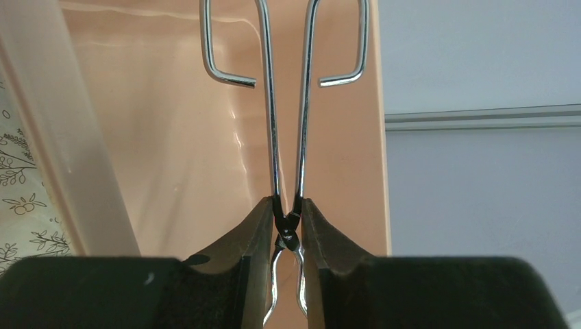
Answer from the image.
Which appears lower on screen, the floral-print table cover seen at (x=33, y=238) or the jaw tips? the floral-print table cover seen at (x=33, y=238)
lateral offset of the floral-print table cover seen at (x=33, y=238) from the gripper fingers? left 15.1 cm
